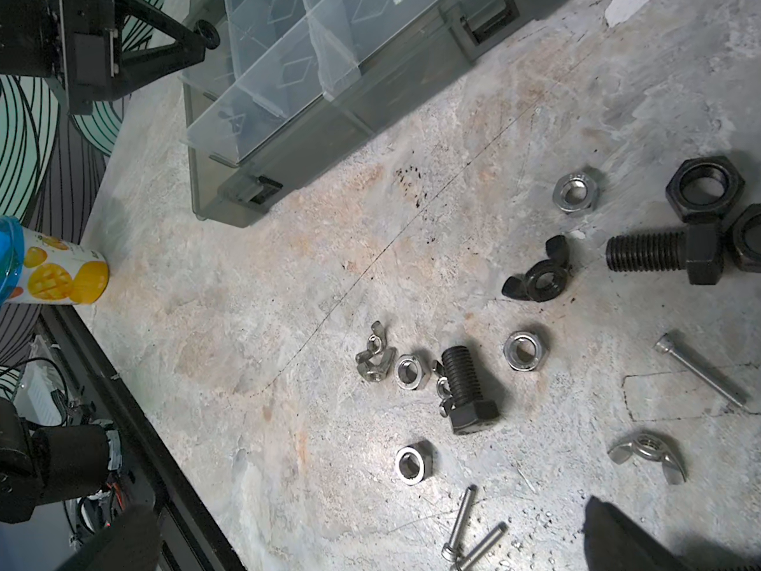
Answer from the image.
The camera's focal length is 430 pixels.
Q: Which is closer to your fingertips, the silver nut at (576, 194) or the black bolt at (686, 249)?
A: The black bolt
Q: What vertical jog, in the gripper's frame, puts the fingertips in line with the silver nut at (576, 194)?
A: 1.1 inches up
